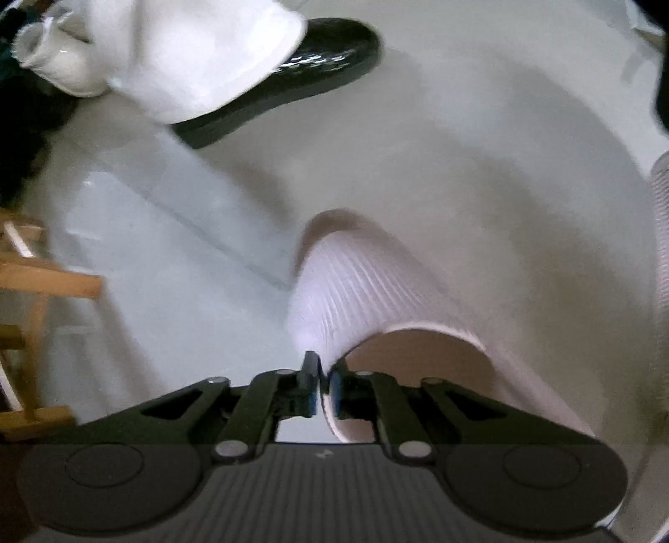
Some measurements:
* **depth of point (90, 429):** 2.0 inches
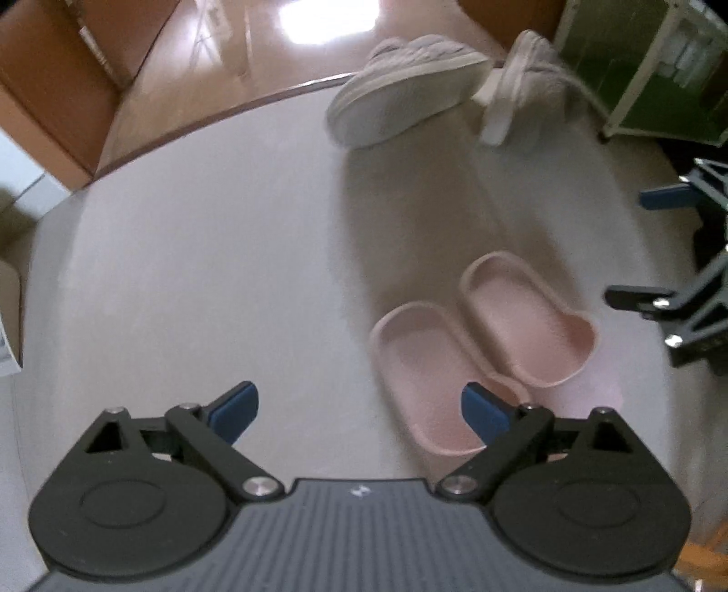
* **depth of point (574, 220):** 14.1 inches
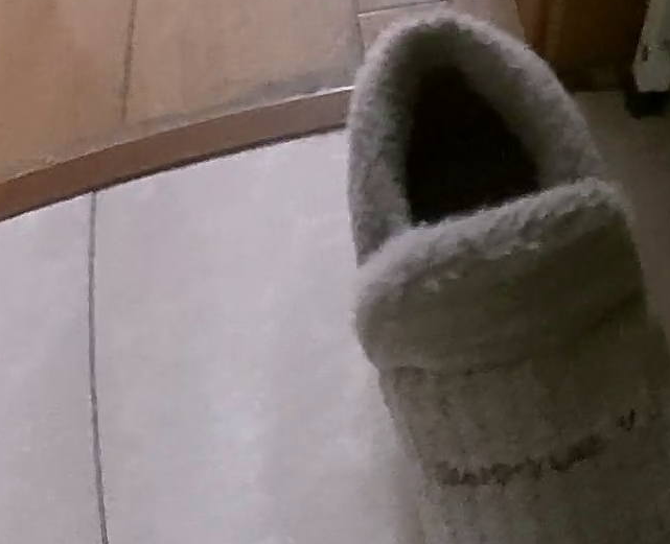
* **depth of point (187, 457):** 12.8 inches
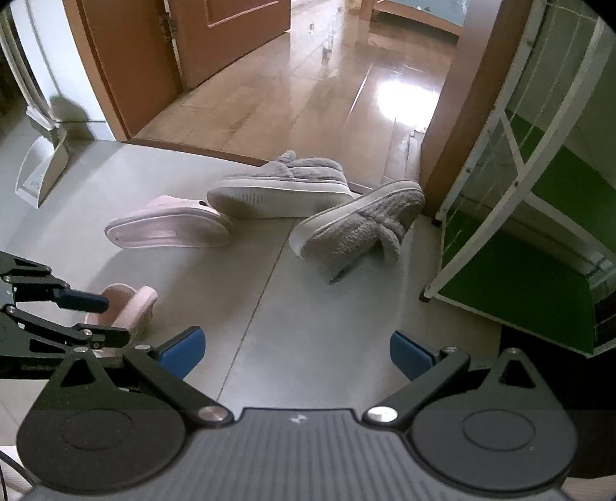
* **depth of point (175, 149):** 25.1 inches
